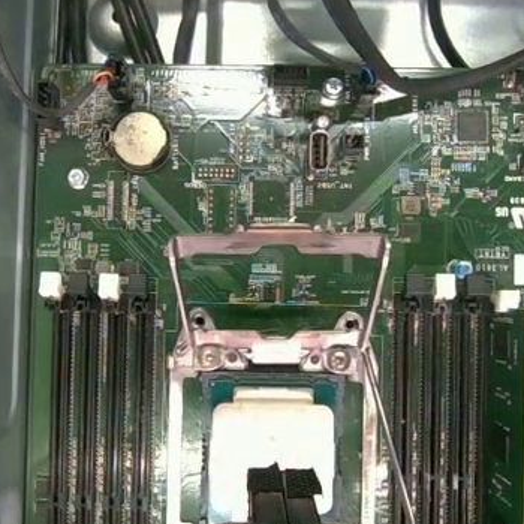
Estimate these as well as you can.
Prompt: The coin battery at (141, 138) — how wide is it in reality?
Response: 2.0 cm

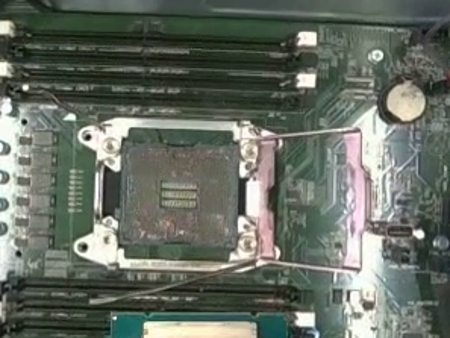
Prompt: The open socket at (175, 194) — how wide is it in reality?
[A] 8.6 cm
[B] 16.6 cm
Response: [A] 8.6 cm

